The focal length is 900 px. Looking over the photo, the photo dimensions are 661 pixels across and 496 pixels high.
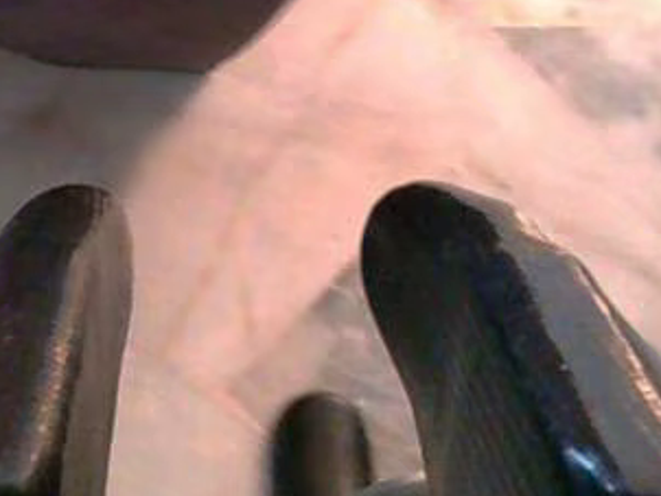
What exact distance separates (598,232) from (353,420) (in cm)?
21.8

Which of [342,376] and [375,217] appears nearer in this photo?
[375,217]

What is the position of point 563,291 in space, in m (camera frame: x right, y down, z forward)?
(0.018, 0.003, 0.074)

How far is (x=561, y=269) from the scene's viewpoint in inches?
3.04

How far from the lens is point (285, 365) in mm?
638

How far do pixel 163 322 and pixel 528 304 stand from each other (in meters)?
0.580

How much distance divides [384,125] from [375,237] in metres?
0.556

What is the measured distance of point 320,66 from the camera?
654 mm

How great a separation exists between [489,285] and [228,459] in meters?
0.579

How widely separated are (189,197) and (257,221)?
52mm

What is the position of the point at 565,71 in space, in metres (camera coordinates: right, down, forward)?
(0.169, -0.130, 0.669)

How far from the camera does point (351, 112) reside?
65.4 cm

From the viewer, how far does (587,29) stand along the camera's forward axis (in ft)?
2.209

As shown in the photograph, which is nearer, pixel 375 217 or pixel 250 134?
pixel 375 217

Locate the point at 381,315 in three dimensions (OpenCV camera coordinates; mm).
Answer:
(6, 8, 106)

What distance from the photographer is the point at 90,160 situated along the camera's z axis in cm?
63.9

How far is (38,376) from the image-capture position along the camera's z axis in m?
0.064

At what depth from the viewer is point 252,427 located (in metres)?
0.633

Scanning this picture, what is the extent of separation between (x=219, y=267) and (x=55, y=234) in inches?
22.19

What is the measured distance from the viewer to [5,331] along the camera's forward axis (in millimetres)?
66

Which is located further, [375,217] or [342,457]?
[342,457]
